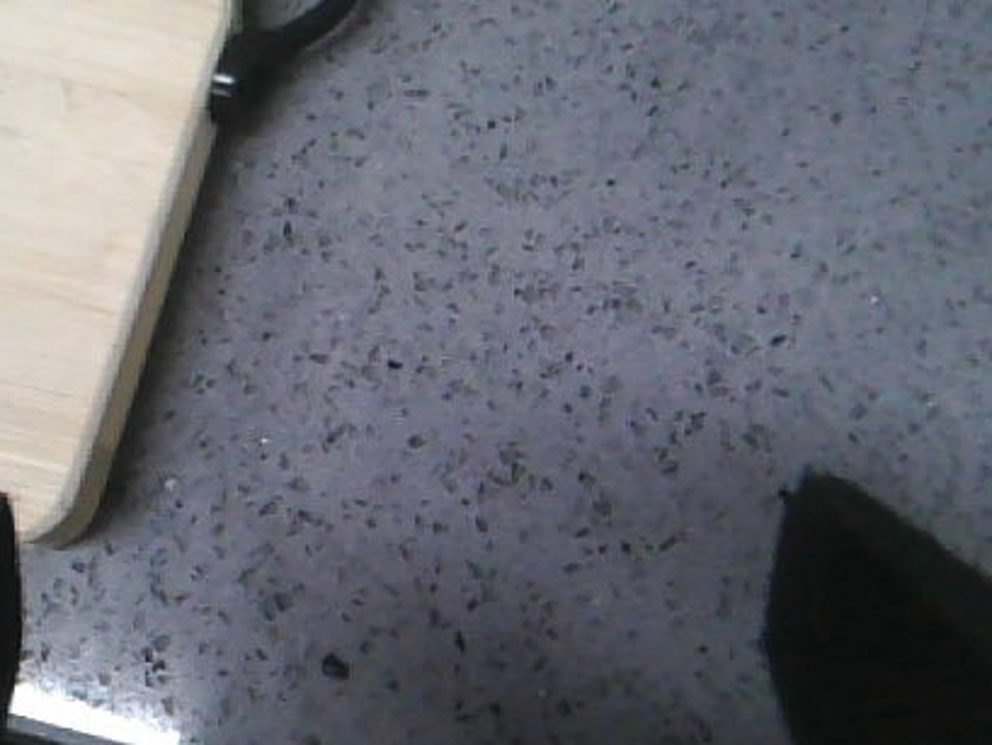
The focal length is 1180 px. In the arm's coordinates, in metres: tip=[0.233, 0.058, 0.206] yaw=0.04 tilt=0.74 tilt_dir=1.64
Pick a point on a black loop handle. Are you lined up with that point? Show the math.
Black loop handle: pixel (253, 54)
Spot straight below the gripper: (433, 632)
Error right in the picture ≈ -0.030 m
Error up in the picture ≈ 0.100 m
Picture right, in the arm's axes = (cos(yaw), sin(yaw)) = (cos(0.04), sin(0.04)) = (0.999, 0.040)
Picture up, in the arm's axes = (-sin(yaw), cos(yaw)) = (-0.040, 0.999)
Move = error right × picture right + error up × picture up = -0.030 × (0.999, 0.040) + 0.100 × (-0.040, 0.999) = (-0.034, 0.099) m
New position = tip + move = (0.233, 0.058) + (-0.034, 0.099) = (0.199, 0.157) m
Distance to move = √((-0.034)² + 0.099²) = 0.105 m
Lined up (within 0.02 m)? 0.105 ≥ 0.02, so no
